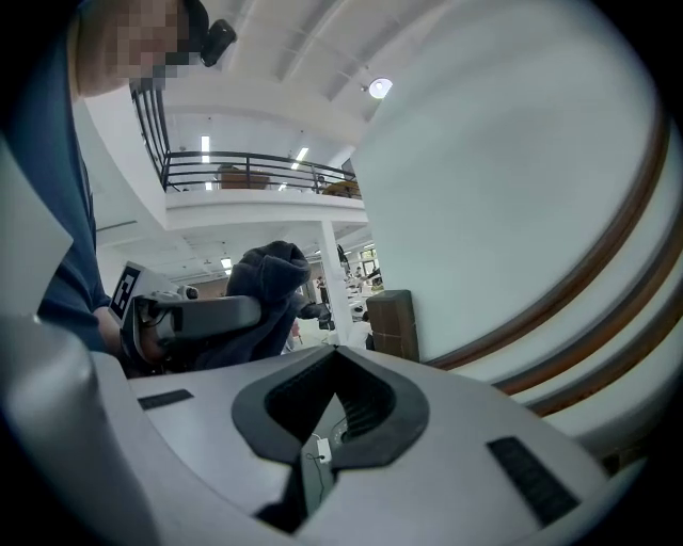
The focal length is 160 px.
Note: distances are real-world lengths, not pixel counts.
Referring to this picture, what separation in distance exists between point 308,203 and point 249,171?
3.771 feet

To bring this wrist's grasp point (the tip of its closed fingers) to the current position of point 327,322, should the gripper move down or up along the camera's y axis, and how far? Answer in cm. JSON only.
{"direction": "down", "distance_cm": 131.7}

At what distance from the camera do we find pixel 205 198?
64.84 inches

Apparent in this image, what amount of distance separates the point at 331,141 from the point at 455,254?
6097mm

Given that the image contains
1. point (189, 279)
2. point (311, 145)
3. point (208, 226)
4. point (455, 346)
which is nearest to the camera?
point (455, 346)

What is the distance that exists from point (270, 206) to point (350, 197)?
2172 mm

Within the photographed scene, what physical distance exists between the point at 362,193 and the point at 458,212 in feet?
1.541

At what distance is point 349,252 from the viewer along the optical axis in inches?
242.42

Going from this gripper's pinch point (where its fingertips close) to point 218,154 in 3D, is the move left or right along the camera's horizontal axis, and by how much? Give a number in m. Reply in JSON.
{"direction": "left", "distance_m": 2.073}

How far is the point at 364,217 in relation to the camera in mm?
3407

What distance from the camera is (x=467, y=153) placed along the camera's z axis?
1.264ft

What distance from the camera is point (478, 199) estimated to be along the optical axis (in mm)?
405

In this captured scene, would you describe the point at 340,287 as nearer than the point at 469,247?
No

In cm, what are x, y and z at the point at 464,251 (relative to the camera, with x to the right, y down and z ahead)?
(42.9, -6.8, 47.6)

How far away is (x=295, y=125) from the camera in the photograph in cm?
313.9

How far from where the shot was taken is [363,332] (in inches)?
99.29

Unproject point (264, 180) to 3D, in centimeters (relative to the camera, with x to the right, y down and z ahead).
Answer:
(-137.3, -162.4, 253.3)

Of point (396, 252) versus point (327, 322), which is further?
point (327, 322)

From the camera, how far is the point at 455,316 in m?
0.530

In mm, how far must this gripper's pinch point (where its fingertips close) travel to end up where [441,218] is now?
608

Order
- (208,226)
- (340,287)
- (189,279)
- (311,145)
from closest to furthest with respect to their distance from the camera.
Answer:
(208,226), (340,287), (189,279), (311,145)

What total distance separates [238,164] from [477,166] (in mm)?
3115

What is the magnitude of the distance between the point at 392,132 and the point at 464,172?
0.374 m

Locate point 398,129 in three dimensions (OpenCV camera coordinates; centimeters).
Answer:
(25.2, -61.3, 54.5)

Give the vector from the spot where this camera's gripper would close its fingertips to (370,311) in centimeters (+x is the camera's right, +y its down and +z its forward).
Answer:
(13.9, 12.6, 57.7)

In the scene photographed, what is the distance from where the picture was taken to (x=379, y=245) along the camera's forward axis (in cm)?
75.7

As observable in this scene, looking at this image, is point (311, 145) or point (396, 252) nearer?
point (396, 252)
